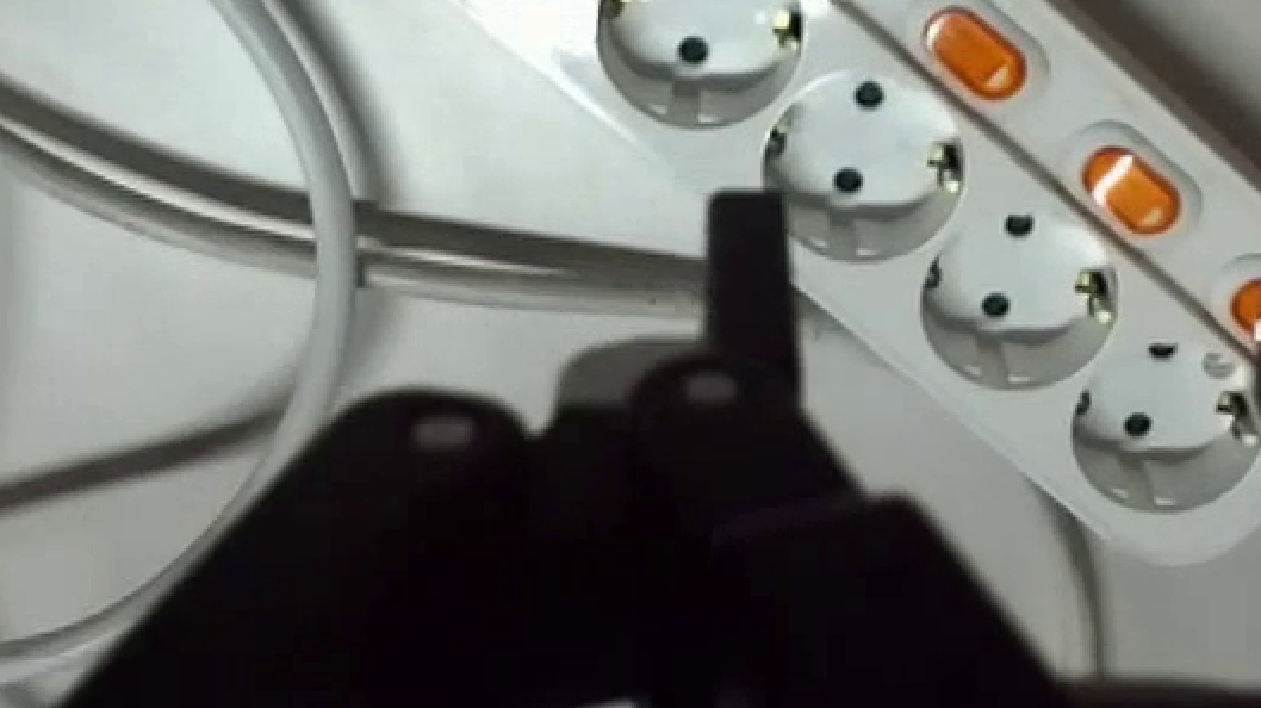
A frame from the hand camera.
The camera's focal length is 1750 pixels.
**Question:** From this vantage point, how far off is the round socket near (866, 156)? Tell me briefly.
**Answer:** About 35cm from the camera.

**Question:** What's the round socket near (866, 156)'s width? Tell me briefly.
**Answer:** Probably around 4cm.

